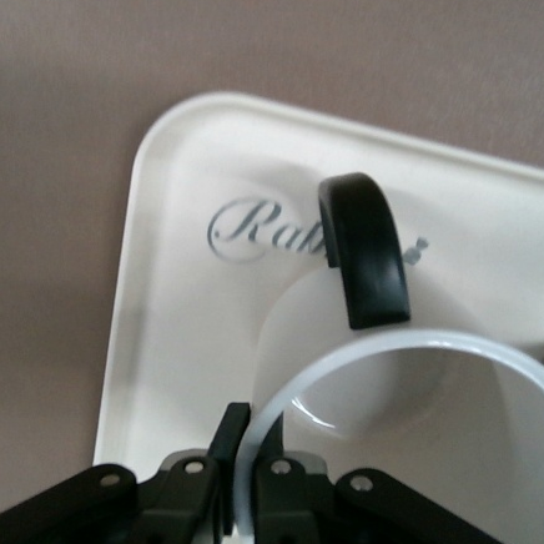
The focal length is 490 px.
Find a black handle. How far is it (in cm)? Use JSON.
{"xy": [362, 247], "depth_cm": 11.7}
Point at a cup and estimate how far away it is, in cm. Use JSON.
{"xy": [423, 401], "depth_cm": 19.6}
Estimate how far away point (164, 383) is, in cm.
20.3
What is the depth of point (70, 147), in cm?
17.8
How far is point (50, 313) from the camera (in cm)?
19.7
